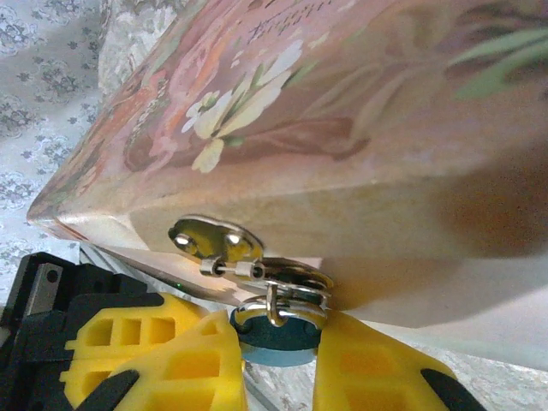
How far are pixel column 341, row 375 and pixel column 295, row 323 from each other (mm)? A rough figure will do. My estimate is 22 mm.
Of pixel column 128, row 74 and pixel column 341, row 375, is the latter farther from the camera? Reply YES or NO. NO
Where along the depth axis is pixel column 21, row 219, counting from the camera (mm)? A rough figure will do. The camera is 547 mm from pixel column 21, row 219.
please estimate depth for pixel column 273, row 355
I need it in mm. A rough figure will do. Depth: 69 mm.
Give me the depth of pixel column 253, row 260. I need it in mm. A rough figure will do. It's 72 mm away.
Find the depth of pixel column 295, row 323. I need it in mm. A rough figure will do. I'd estimate 82 mm.
